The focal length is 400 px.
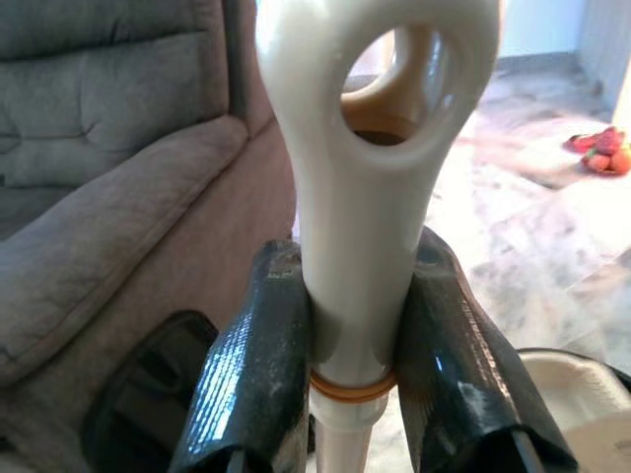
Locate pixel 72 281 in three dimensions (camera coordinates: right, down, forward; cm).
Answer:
(-33.0, 6.2, 53.6)

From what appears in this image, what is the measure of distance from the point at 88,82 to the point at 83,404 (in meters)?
0.702

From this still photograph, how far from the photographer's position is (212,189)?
83.0 centimetres

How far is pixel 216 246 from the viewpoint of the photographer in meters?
0.841

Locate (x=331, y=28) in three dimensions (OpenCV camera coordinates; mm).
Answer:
(2, -38, 73)

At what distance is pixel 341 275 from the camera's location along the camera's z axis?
6.8cm

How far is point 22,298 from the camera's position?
498mm

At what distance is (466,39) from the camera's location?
3.04 inches

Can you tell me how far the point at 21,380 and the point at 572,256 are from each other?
4.216 ft

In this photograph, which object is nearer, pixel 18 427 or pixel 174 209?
pixel 18 427

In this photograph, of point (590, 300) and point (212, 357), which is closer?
point (212, 357)

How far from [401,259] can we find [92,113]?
1.035m

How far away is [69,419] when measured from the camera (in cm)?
53.3

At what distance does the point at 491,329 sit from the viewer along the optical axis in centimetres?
6.9

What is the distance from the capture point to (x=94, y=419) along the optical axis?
1.795ft

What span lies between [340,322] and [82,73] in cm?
105.3

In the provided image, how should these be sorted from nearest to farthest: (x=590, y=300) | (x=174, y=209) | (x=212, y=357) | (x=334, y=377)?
(x=212, y=357) → (x=334, y=377) → (x=174, y=209) → (x=590, y=300)

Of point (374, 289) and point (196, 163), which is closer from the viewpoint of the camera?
point (374, 289)

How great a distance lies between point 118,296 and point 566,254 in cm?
116.4

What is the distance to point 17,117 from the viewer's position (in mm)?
992

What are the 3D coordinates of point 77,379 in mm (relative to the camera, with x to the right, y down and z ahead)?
(-322, 193, 533)

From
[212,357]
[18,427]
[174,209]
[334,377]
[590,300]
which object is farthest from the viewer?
[590,300]

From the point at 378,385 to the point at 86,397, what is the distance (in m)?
0.593
